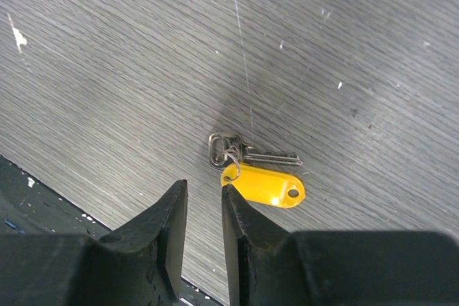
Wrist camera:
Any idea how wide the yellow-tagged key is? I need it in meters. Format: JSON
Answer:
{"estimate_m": 0.019}
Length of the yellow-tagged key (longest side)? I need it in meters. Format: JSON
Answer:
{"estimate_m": 0.048}
